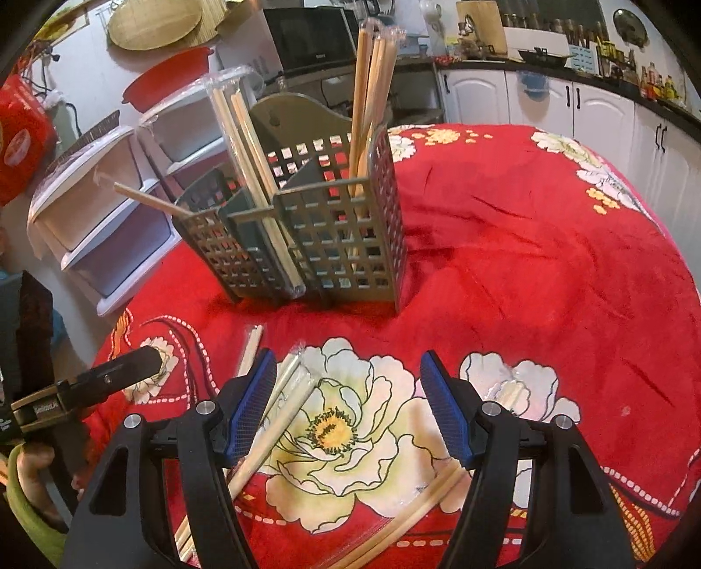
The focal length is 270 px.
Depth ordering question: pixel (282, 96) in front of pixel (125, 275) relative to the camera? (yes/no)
yes
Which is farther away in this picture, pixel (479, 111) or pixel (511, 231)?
Pixel (479, 111), I'd say.
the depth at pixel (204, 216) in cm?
17.6 centimeters or so.
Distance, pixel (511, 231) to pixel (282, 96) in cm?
It comes to 21.8 centimeters.
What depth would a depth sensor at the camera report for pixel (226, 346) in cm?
Somewhere near 21.5 centimeters.
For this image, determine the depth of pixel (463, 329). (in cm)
It's about 16.5 centimeters away.
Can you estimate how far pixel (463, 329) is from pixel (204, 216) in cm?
It's about 20.1 centimeters.
